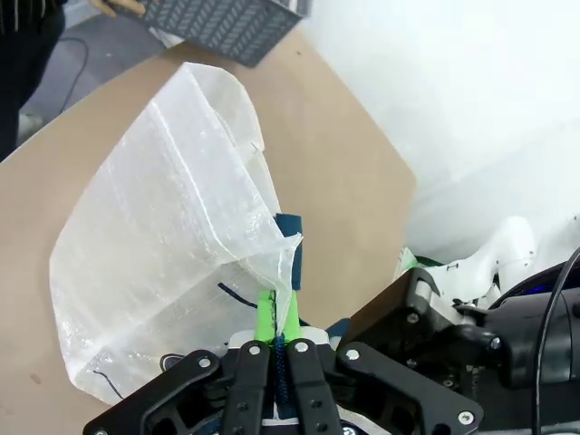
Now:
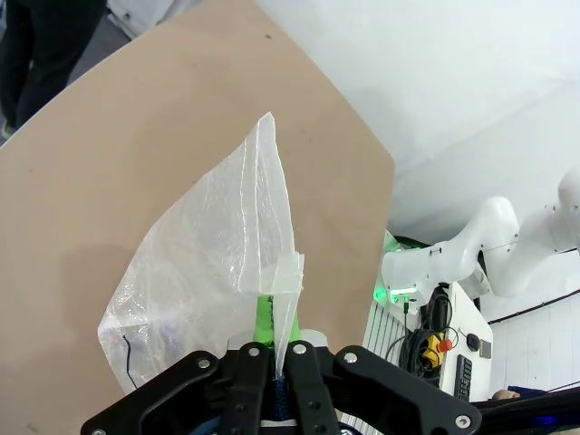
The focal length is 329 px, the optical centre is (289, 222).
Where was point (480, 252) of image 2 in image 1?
[496, 271]
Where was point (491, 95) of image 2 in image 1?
[513, 117]
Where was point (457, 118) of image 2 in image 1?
[480, 140]
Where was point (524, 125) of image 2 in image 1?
[545, 148]
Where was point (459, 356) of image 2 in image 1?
hidden
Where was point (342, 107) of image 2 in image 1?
[365, 123]
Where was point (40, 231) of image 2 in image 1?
[74, 203]
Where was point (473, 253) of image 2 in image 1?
[489, 269]
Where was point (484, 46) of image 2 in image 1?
[506, 68]
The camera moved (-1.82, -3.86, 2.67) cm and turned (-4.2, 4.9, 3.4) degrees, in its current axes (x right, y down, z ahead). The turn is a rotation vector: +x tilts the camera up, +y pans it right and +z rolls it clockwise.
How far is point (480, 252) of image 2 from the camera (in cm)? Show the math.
Match in image 1: (496, 271)
Lens distortion: too large to triangulate
Estimated depth ≈ 70.4 cm
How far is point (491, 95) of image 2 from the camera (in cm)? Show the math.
Match in image 1: (513, 117)
Lens distortion: too large to triangulate
Estimated depth ≈ 88.7 cm
